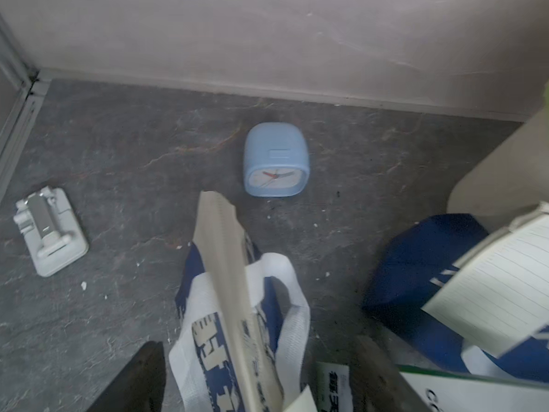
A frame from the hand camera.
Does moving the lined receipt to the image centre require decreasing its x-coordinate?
yes
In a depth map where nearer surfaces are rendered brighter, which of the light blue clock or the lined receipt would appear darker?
the light blue clock
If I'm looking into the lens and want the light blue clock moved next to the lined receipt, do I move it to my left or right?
left
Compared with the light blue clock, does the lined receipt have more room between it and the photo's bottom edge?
no
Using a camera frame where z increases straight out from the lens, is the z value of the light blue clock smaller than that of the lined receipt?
no
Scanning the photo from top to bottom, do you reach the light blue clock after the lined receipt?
no
